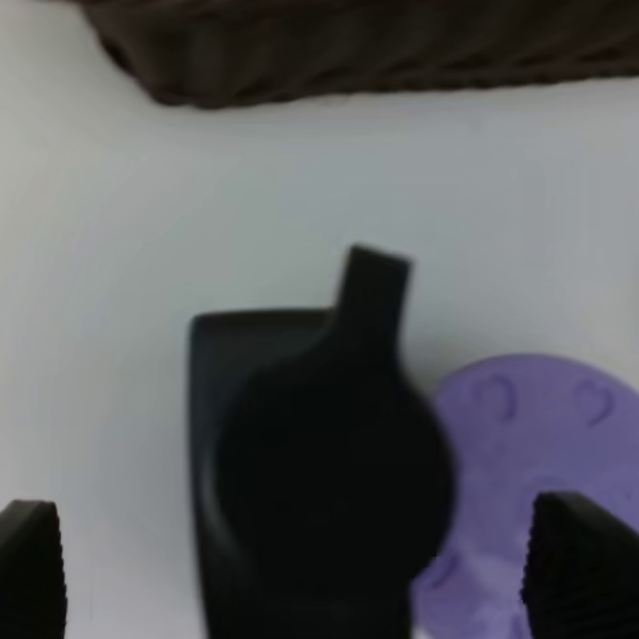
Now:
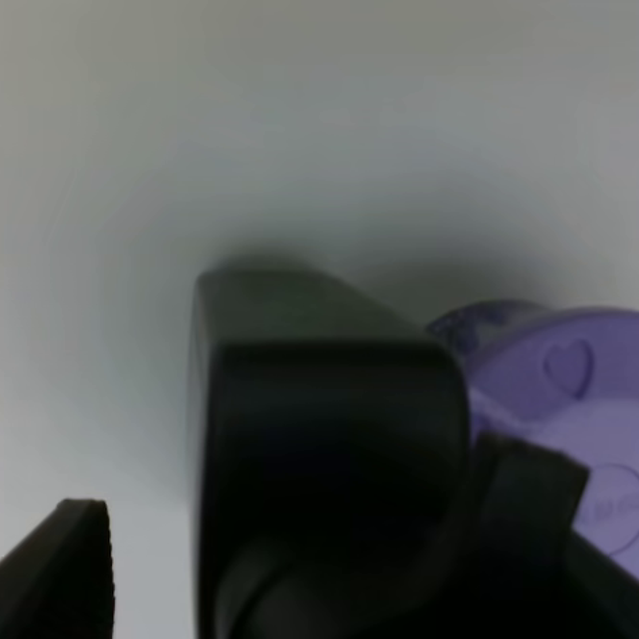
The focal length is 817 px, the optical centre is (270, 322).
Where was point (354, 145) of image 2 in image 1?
[311, 274]
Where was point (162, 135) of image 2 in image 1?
[171, 273]
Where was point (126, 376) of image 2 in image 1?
[146, 452]
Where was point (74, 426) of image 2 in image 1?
[105, 495]
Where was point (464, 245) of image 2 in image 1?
[403, 342]
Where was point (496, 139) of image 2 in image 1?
[416, 265]
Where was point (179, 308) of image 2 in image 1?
[186, 398]
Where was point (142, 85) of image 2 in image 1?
[156, 241]
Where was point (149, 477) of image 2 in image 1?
[165, 539]
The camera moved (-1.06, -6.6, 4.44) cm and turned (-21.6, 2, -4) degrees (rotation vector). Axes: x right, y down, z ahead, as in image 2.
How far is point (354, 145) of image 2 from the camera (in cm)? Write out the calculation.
Match in image 1: (311, 274)
Lens distortion: small
With the camera's turn undone = (311, 274) rotated by (21.6, -2, 4) degrees = (300, -55)
Disparity in y = -55 - 145 = -200 px
Pixels from centre = -55 - 322 = -377 px
Depth = (focal length * move down - pixels from centre * move ahead) / disparity = (817 * (-6.6) - (-377) * 4.44) / (-200) = (-5392.2 - (-1673.88)) / (-200) = -3718.32 / (-200) = 18.6 cm
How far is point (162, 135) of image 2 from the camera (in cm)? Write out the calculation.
Match in image 1: (171, 273)
Lens distortion: small
With the camera's turn undone = (171, 273) rotated by (21.6, -2, 4) degrees = (145, -70)
Disparity in y = -70 - 135 = -205 px
Pixels from centre = -70 - 322 = -392 px
Depth = (focal length * move down - pixels from centre * move ahead) / disparity = (817 * (-6.6) - (-392) * 4.44) / (-205) = (-5392.2 - (-1740.48)) / (-205) = -3651.72 / (-205) = 17.8 cm
